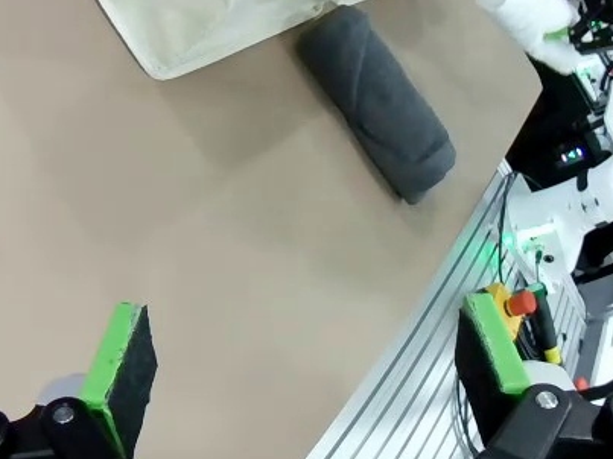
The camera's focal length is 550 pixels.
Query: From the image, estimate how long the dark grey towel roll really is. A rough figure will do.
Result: 203 mm
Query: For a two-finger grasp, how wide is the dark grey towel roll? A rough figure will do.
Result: 78 mm
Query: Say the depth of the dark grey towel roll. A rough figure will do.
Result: 546 mm
